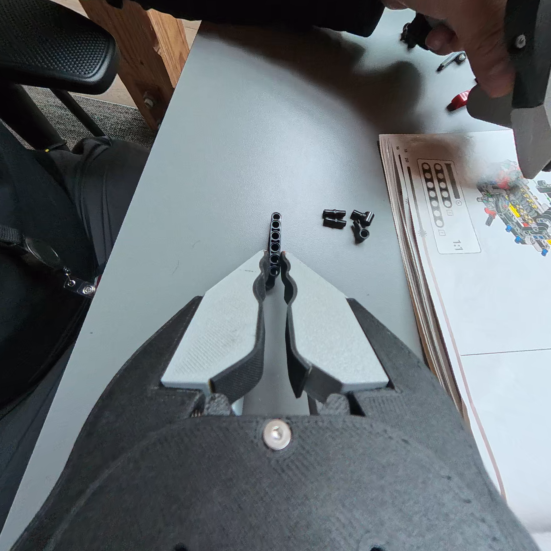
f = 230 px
The grey table at [238, 134] appears at a camera distance of nineteen centimetres.
The camera's distance to the chair at [53, 50] comes out to twenty-one centimetres.
The estimated depth of pixel [3, 531] from the camera is thirteen centimetres.
Of pixel [183, 92] and pixel [524, 12], the more distant from the viewpoint is pixel [183, 92].
The camera is separated from pixel [191, 151] by eighteen centimetres.
